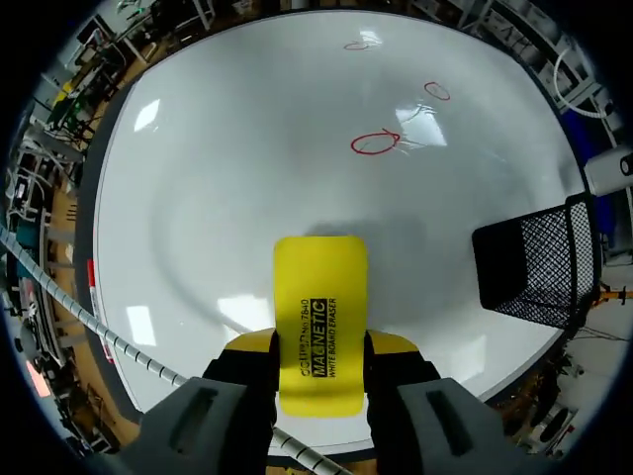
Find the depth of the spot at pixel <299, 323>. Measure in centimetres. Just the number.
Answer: 9.0
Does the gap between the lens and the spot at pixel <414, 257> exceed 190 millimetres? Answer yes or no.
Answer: No
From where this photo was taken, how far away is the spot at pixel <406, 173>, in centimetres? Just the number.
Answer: 14.8
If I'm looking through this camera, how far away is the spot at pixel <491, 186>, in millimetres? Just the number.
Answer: 146
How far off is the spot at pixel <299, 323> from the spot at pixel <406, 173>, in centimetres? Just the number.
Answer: 13.2
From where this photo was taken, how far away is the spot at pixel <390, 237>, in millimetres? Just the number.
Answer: 144
